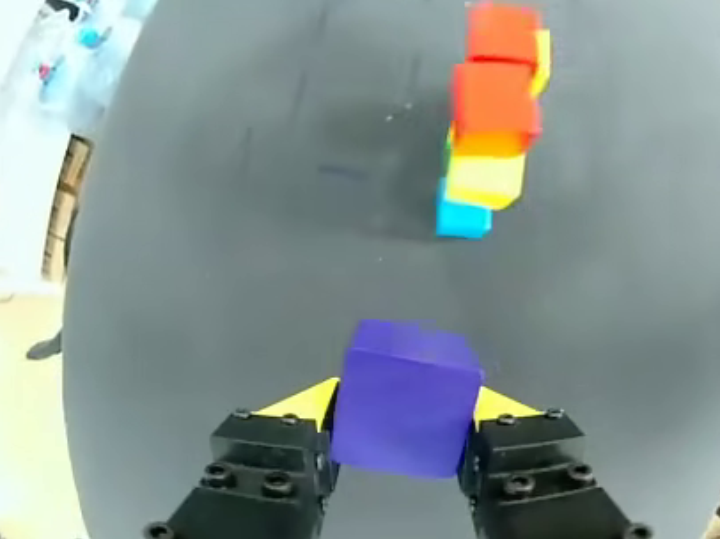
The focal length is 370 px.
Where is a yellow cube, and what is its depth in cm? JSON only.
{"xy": [488, 181], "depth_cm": 15.7}
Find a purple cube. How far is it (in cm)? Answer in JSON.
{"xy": [408, 376], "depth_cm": 7.5}
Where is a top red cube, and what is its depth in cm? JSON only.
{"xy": [499, 29], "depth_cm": 13.3}
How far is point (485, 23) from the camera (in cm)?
13.4
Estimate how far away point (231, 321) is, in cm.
24.5
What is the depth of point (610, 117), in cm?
24.7
